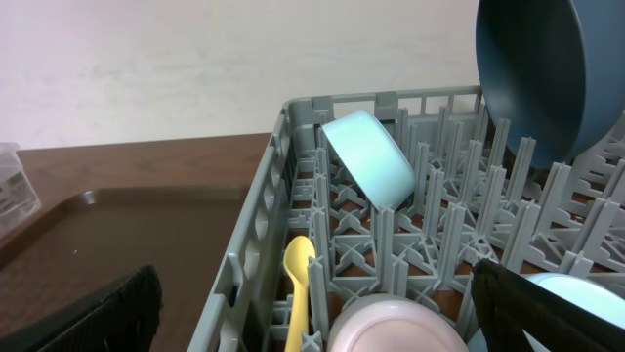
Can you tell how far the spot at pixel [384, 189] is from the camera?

Around 0.290 m

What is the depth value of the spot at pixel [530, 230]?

Around 0.243 m

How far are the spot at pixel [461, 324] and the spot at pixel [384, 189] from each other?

Around 0.121 m

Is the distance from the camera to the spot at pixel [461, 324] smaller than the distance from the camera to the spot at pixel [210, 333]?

No

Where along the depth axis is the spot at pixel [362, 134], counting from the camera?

Around 0.305 m

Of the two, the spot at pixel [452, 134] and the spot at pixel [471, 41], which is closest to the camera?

The spot at pixel [452, 134]

